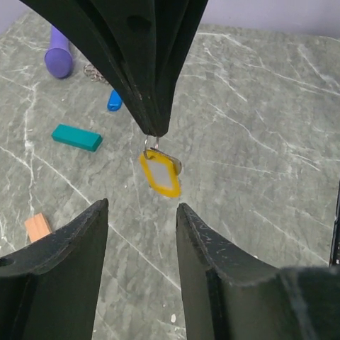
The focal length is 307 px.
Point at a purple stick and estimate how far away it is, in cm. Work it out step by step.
Pixel: (59, 53)
Edge pixels: (44, 55), (69, 49)
Size in pixels = √((69 - 44)² + (55 - 49)²) = 26 px
Real size ≈ 4.4 cm
Distance = focal length · real size / size in pixels = 307 · 4.4 / 26 = 52.0 cm
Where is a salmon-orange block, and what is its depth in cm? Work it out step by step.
Pixel: (38, 227)
Edge pixels: (26, 232), (48, 221)
Size in pixels = √((48 - 26)² + (232 - 221)²) = 25 px
Real size ≈ 2.9 cm
Distance = focal length · real size / size in pixels = 307 · 2.9 / 25 = 35.6 cm
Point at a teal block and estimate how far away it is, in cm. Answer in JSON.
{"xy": [76, 137], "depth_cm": 45.3}
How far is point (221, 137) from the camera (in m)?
0.432
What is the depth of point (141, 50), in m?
0.114
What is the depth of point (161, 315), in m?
0.314
